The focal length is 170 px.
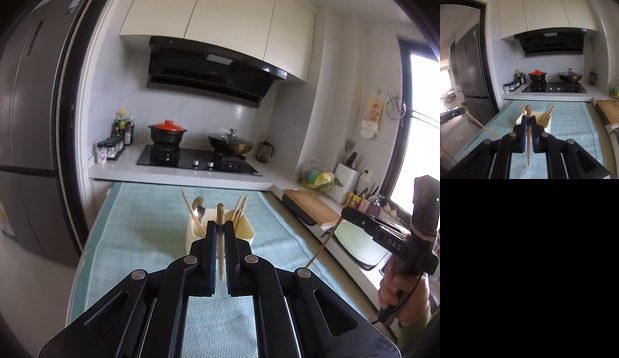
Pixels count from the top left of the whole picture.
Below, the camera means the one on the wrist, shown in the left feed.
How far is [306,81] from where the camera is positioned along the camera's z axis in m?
0.947

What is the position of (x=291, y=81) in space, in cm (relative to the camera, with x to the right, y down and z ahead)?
(56.8, -78.4, 106.5)

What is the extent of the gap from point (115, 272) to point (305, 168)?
46.44 inches

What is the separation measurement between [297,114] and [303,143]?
0.233 meters

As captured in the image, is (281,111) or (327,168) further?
(281,111)

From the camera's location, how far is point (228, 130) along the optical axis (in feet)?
4.480

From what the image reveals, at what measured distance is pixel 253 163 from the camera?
50.77 inches

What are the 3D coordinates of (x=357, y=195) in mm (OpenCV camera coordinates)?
(942, 90, 862)

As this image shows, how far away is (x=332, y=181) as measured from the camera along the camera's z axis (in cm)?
92.8

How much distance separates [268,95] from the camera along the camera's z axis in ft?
4.285

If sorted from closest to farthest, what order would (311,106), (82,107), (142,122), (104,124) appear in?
(82,107) → (104,124) → (311,106) → (142,122)

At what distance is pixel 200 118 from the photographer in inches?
49.69

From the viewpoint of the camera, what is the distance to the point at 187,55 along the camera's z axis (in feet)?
2.741

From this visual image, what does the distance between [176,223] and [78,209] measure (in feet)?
1.911

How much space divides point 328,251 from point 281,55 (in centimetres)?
114.8

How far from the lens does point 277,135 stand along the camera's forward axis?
130.4 centimetres

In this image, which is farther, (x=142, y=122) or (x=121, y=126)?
(x=142, y=122)
